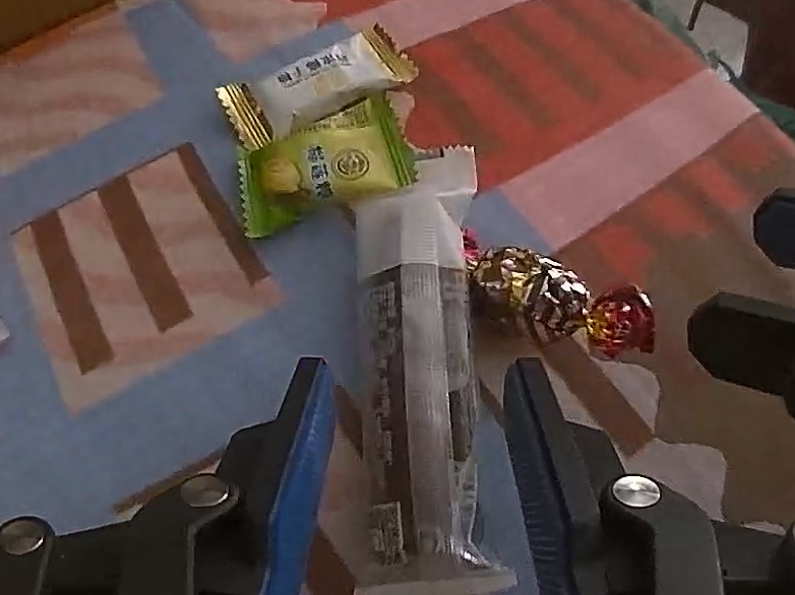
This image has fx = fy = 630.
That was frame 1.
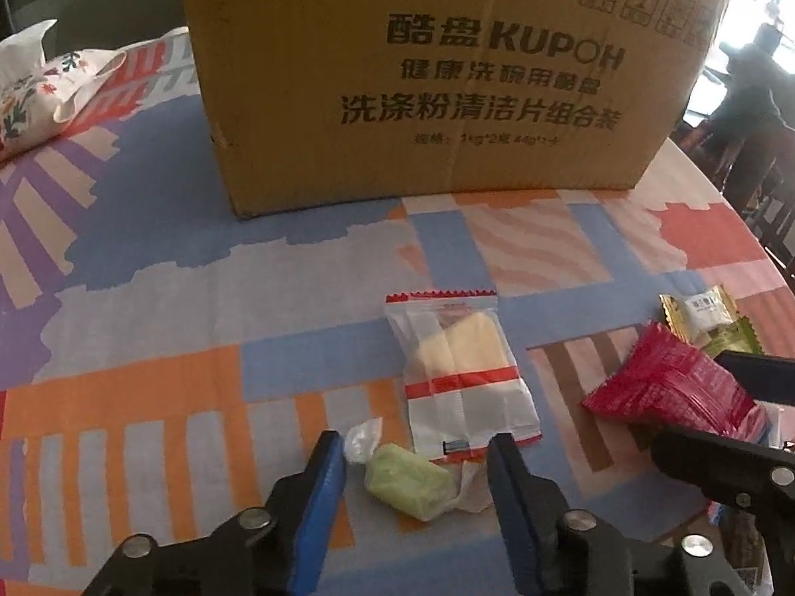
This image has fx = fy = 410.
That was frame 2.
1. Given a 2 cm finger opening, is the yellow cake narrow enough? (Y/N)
N
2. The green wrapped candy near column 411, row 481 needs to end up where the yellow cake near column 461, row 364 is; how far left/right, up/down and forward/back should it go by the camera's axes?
1.6 cm right, 3.4 cm up and 1.7 cm forward
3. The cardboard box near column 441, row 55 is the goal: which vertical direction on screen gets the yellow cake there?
Up
